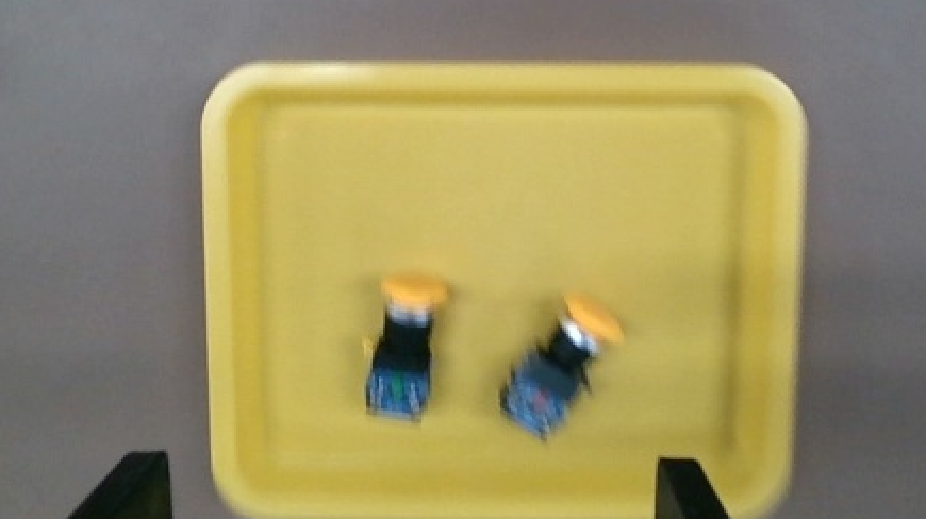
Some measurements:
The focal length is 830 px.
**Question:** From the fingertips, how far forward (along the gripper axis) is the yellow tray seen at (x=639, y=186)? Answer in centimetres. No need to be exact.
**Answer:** Around 33 centimetres to go.

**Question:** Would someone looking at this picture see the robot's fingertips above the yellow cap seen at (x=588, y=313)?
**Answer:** No.

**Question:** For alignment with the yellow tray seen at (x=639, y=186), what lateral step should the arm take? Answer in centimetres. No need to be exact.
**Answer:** Just about 11 centimetres to the right.

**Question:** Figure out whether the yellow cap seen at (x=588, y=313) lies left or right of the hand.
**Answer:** It's right for the yellow cap seen at (x=588, y=313).

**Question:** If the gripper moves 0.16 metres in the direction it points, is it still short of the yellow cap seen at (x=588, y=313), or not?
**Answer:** yes

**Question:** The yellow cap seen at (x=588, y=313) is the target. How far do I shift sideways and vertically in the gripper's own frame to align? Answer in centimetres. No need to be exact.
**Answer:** Go 8 centimetres to the right and 5 centimetres down.

